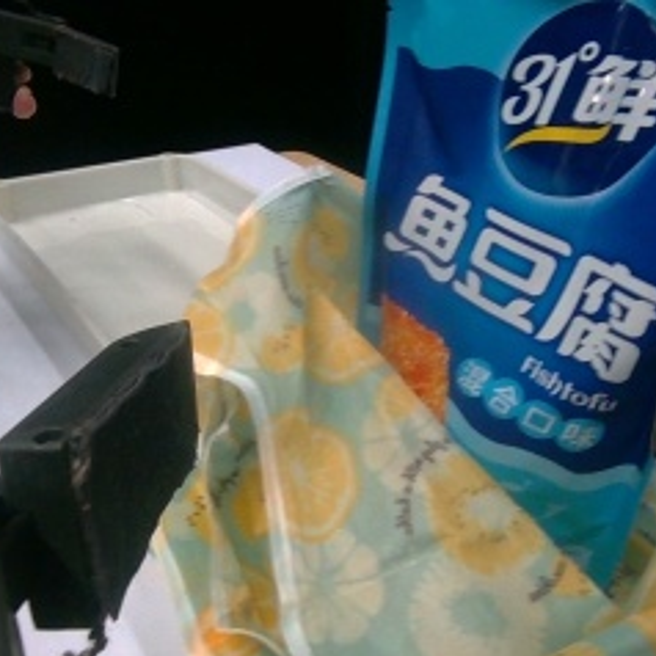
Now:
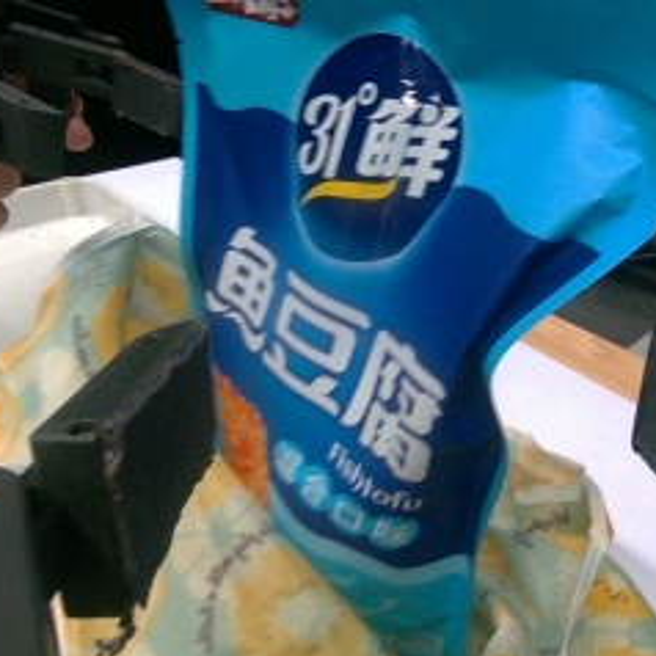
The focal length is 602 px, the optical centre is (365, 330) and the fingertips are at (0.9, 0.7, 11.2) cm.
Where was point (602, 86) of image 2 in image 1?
out of view
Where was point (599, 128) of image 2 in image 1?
out of view
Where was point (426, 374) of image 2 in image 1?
[643, 284]
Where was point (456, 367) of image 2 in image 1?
out of view
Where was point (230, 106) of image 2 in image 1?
[435, 65]
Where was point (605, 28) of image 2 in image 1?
out of view
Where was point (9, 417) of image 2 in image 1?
[223, 330]
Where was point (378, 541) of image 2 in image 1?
[566, 443]
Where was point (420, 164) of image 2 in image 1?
[634, 112]
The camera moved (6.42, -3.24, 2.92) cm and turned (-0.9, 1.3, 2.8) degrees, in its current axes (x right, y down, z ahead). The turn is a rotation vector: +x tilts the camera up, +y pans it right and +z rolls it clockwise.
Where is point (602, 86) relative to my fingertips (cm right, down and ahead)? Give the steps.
Same point in image 1: out of view, so can't triangulate
Depth ≈ 12.9 cm
Right of the camera = (x - centre x) * depth / focal length = (602 - 365) * 12.9 / 602 = 5.1 cm
Down from the camera = (y - centre y) * depth / focal length = (86 - 330) * 12.9 / 602 = -5.2 cm
Offset = (right, down, depth) - fingertips = (5.1, -5.2, 12.9) - (0.9, 0.7, 11.2) = (4.2, -5.9, 1.7) cm
Is that point where the fingertips would close? no
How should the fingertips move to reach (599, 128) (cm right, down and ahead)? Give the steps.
Same point in image 1: out of view, so can't triangulate
Depth ≈ 13.2 cm
Right of the camera = (x - centre x) * depth / focal length = (599 - 365) * 13.2 / 602 = 5.1 cm
Down from the camera = (y - centre y) * depth / focal length = (128 - 330) * 13.2 / 602 = -4.4 cm
Offset = (right, down, depth) - fingertips = (5.1, -4.4, 13.2) - (0.9, 0.7, 11.2) = (4.2, -5.1, 2.0) cm
Is that point where the fingertips would close? no
